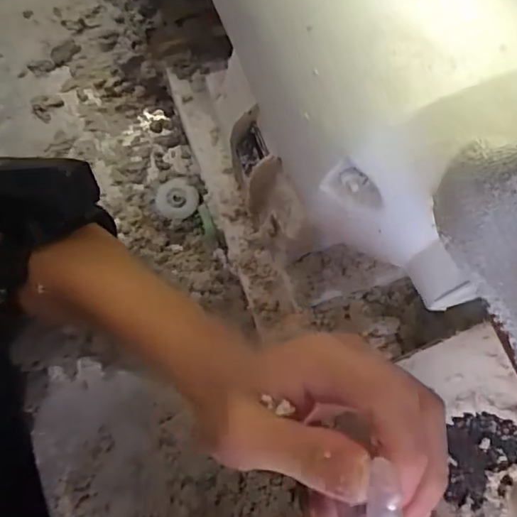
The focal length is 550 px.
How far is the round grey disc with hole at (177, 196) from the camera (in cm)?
42.9
